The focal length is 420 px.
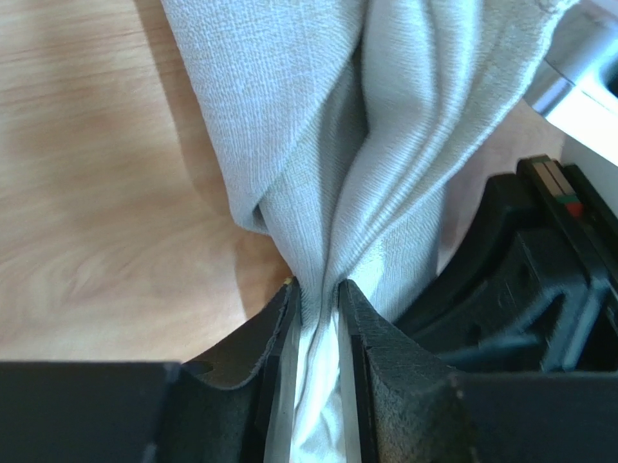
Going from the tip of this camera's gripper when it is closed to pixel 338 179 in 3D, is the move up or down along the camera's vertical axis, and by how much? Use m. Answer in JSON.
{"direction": "up", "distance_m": 0.038}

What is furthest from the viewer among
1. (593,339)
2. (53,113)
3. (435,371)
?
(593,339)

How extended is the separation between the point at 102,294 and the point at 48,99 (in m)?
0.060

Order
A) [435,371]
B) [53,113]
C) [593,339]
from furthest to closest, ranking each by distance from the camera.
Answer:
[593,339]
[53,113]
[435,371]

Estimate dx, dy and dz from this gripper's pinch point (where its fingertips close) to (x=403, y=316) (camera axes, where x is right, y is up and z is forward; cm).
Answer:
(3.7, -1.7, 3.1)

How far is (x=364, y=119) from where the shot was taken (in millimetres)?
142

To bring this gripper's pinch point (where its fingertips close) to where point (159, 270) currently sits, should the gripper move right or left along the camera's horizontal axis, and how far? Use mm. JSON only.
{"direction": "left", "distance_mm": 53}

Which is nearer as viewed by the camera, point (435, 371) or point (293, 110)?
point (435, 371)

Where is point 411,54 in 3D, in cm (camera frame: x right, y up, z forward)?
(2.9, 5.1, 11.9)

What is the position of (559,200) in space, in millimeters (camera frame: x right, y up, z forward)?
(81, 10, 132)

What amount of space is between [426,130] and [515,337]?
0.074 m

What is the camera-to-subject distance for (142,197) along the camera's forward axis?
0.411 feet

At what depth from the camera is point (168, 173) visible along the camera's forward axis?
126mm

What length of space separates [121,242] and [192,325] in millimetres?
44

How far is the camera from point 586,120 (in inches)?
3.80

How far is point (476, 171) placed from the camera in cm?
19.9

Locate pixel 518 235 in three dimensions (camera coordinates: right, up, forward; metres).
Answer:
(0.065, -0.001, 0.127)

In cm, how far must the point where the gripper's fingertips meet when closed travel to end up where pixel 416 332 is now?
5.3

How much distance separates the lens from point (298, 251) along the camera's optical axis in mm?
138

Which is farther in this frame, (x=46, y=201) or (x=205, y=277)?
(x=205, y=277)

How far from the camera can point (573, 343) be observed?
0.421 ft

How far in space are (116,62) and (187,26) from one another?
2.0 centimetres

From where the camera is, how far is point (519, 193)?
0.140 meters

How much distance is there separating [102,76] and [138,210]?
0.039 m

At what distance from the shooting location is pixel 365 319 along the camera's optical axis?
0.337 ft

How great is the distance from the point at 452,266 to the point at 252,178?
0.090 m

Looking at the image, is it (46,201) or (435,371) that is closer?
(435,371)
